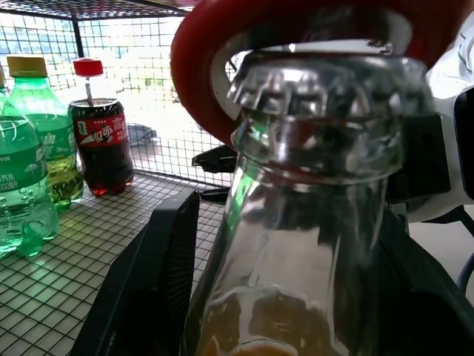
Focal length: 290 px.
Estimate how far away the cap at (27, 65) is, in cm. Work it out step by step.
Actual size ≈ 1.9 cm
Opposite edges: (27, 55), (27, 76)
Apparent size = 76 - 55 = 21 px
Depth = focal length · actual size / apparent size = 290 · 1.9 / 21 = 26.2 cm
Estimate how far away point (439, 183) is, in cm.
13.9
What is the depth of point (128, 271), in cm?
6.2
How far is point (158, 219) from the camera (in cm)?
7.3
